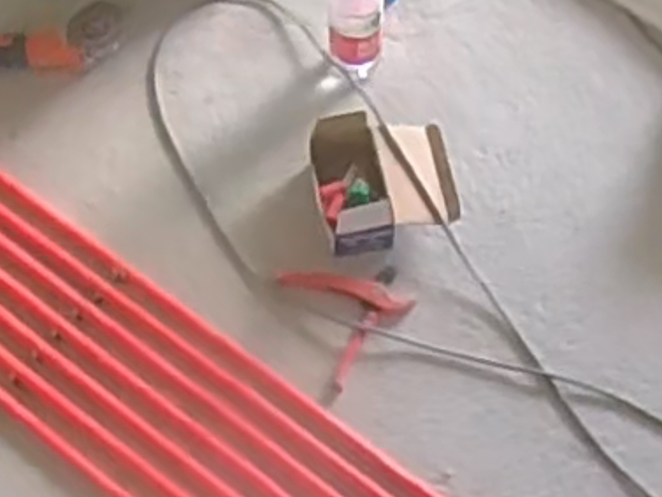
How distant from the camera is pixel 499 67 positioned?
6.101ft

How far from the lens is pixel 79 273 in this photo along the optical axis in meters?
1.722

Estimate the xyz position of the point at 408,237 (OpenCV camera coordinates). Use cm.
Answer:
(11.8, -1.6, 169.5)

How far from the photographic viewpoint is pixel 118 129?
5.967 feet

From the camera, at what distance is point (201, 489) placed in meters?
1.532

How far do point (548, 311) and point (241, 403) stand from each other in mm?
473

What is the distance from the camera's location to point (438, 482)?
1517mm

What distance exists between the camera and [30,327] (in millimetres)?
1674

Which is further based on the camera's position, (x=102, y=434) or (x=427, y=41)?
(x=427, y=41)

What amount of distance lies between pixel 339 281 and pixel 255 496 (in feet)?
1.130

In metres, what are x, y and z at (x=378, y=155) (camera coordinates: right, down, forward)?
(0.072, -0.142, 1.688)

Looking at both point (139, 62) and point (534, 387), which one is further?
point (139, 62)

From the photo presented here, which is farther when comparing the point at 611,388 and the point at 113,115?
the point at 113,115

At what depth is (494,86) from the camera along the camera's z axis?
6.033ft

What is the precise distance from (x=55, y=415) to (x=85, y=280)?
9.05 inches

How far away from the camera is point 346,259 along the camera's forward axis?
5.485ft

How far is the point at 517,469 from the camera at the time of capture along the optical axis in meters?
1.518

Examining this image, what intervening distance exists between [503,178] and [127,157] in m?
0.606

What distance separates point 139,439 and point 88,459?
7.5 cm

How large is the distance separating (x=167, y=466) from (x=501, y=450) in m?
0.468

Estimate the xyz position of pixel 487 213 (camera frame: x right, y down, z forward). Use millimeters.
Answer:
(243, -54, 1721)
